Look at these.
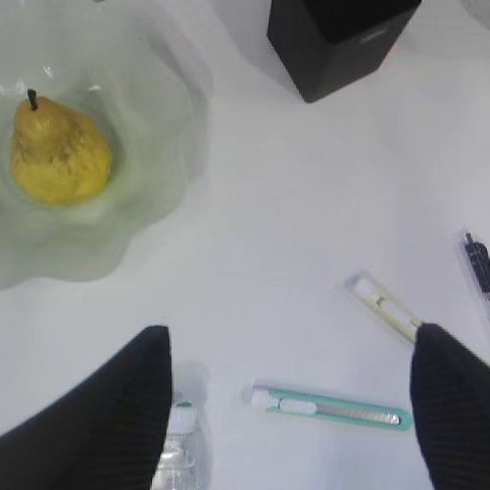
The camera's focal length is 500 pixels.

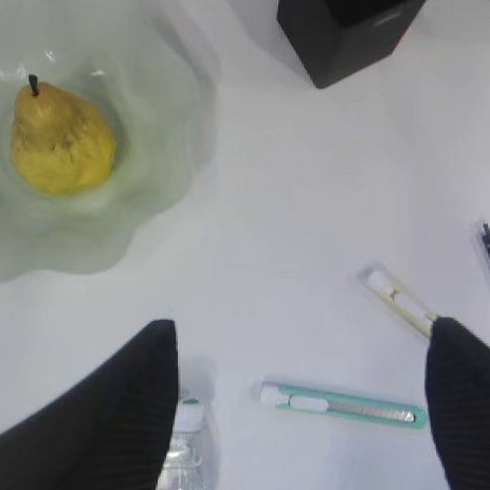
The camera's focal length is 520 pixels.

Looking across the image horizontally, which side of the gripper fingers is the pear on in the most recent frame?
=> left
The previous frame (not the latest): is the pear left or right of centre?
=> left
